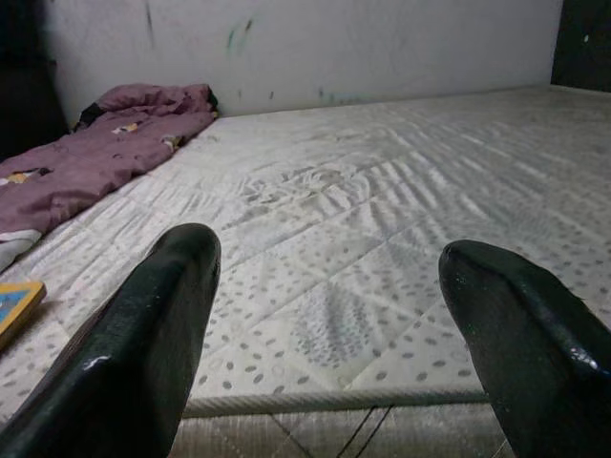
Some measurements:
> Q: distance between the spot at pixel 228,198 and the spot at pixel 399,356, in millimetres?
Approximately 427 millimetres.
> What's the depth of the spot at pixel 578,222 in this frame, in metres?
Approximately 0.440 metres.
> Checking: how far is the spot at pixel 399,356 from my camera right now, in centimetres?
Approximately 28.4 centimetres.
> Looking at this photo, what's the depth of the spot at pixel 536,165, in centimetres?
Approximately 64.1 centimetres.
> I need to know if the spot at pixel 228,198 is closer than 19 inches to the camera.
No.
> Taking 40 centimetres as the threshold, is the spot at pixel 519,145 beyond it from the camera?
Yes.
